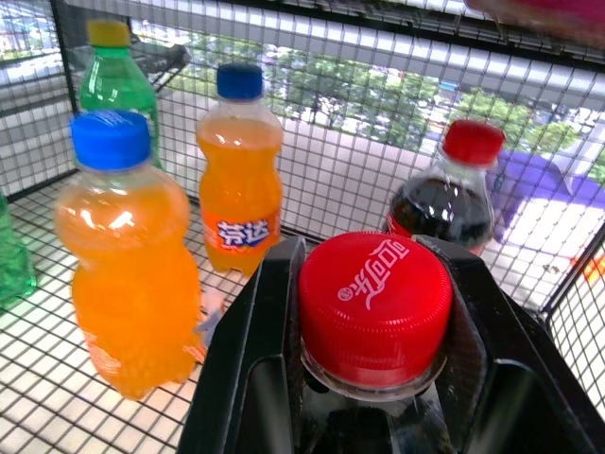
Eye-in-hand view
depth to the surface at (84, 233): 16.1 cm.
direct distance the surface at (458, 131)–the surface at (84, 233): 19.3 cm.
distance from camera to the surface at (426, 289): 7.0 cm.
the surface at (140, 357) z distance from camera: 21.0 cm.
